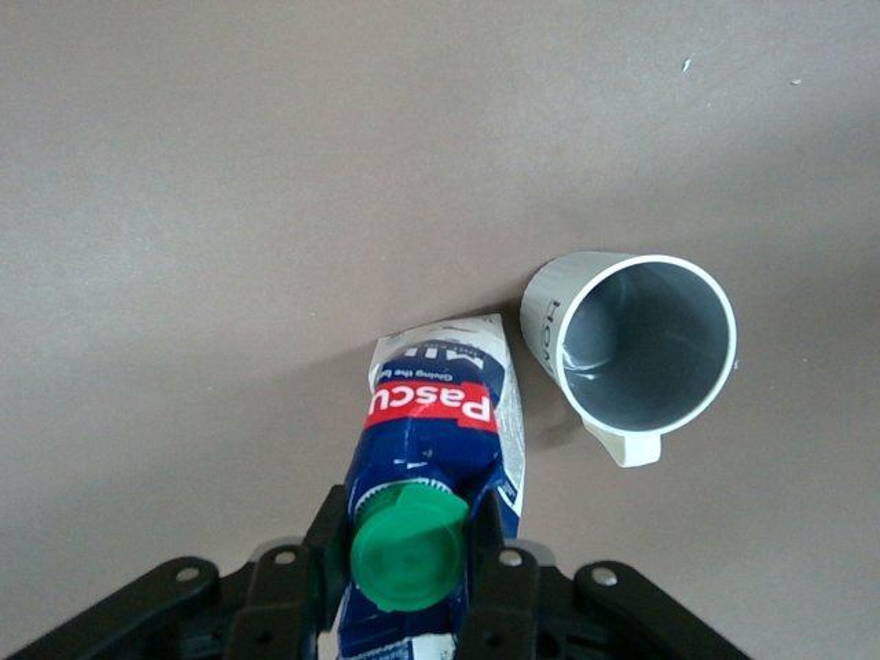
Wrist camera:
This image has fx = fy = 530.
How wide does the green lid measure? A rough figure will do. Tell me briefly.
It measures about 3 centimeters.
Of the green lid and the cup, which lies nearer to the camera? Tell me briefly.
The green lid is in front.
